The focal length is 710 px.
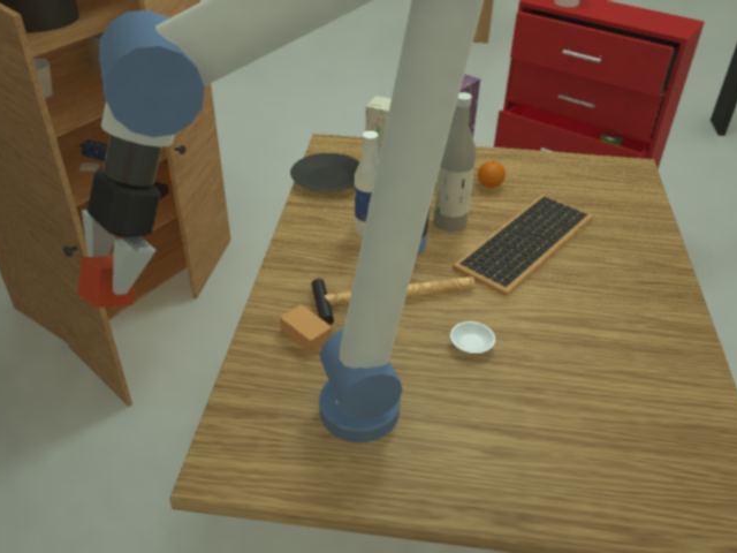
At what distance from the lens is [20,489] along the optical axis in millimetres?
1810

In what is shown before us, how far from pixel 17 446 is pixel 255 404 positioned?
1.08 m

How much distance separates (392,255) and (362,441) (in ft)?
1.12

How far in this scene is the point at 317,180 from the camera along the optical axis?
5.622 feet

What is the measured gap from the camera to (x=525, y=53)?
7.534 feet

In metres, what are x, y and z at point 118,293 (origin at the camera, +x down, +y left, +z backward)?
(0.019, 0.291, -0.830)

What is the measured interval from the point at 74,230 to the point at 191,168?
24.03 inches

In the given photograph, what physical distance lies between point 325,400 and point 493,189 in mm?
783

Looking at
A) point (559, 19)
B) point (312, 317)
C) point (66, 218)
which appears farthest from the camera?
point (559, 19)

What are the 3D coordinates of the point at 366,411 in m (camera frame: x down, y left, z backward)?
(0.206, 0.003, -1.088)

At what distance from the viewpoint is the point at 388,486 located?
3.479 ft

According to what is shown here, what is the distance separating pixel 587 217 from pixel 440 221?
0.33 m

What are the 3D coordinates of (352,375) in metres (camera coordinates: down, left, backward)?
(0.145, 0.023, -1.051)

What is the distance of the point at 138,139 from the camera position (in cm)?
76.3

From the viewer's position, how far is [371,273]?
0.96 m

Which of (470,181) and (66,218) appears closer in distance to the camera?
(470,181)

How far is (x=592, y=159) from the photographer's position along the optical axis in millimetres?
1822

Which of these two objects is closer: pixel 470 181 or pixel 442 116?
pixel 442 116

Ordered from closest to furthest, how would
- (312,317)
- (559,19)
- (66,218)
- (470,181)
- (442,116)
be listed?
(442,116) < (312,317) < (470,181) < (66,218) < (559,19)

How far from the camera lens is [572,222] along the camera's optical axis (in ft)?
5.16

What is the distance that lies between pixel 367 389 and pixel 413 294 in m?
0.36

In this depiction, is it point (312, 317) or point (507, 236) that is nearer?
point (312, 317)

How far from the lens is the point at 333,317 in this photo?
1.32 m
